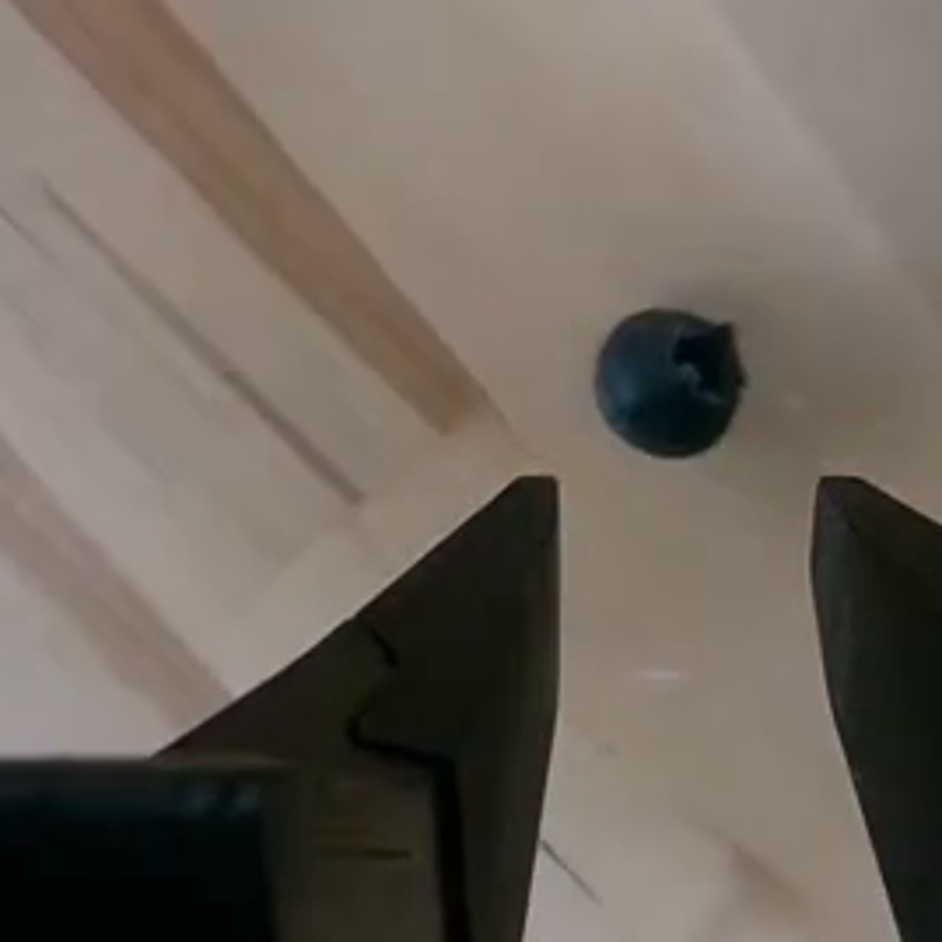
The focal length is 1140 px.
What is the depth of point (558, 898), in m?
0.13
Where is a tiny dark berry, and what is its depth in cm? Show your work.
Pixel: (667, 383)
Edges: (593, 383), (744, 383)
Size in the image = 744 − 593 = 151 px
Real size ≈ 1.6 cm
Distance = focal length × real size / size in the image = 1140 × 1.6 / 151 = 12.1 cm
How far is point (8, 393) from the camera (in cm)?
12.1
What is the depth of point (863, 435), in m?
0.12
